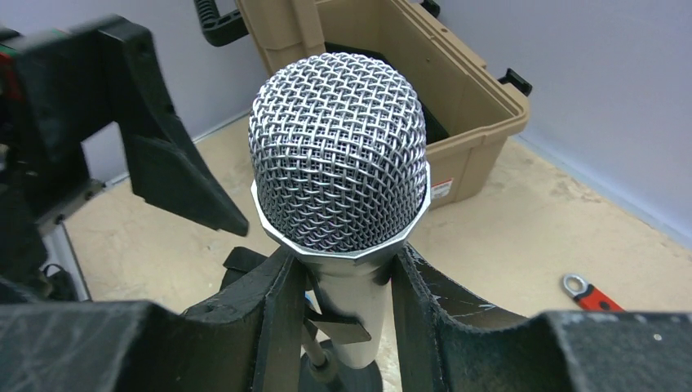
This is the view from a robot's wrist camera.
camera-to-point at (302, 94) distance: 0.079 m
distance from camera to the point at (110, 256): 0.545 m
the point at (361, 335) range from camera: 0.153 m
the point at (51, 218) compared to the point at (404, 118), nearer: the point at (404, 118)
the point at (404, 118)–the point at (51, 218) distance: 0.193 m
range to the point at (191, 159): 0.192 m
the point at (194, 292) camera range: 0.503 m
